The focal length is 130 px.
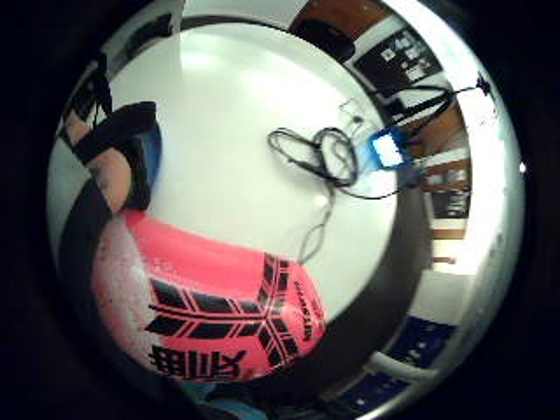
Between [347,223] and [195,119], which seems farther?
[347,223]

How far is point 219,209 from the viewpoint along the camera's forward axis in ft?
0.686

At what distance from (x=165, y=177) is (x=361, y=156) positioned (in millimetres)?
494

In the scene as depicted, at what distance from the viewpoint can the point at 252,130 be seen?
0.239m

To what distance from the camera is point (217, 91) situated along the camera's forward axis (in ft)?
0.676

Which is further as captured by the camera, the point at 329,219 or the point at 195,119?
the point at 329,219

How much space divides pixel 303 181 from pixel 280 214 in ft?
0.285

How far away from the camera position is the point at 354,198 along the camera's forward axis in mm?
330

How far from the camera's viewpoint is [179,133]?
0.179 metres

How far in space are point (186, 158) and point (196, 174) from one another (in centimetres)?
3.6

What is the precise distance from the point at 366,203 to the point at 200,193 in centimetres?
41.1

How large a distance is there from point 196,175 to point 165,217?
9.0 centimetres

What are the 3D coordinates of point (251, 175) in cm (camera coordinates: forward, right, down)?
(23.4, -6.0, -4.8)

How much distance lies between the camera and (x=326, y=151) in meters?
0.308

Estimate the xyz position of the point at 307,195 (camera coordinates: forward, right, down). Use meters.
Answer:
(0.279, 0.049, -0.015)

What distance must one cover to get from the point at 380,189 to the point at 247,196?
417 millimetres

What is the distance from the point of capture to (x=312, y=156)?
0.287 meters

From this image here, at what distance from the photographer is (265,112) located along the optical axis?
0.829 ft

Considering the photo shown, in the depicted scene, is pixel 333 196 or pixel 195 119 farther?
pixel 333 196

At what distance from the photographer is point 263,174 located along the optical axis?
24.4cm

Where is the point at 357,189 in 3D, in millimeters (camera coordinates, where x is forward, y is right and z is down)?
(336, 204, -35)
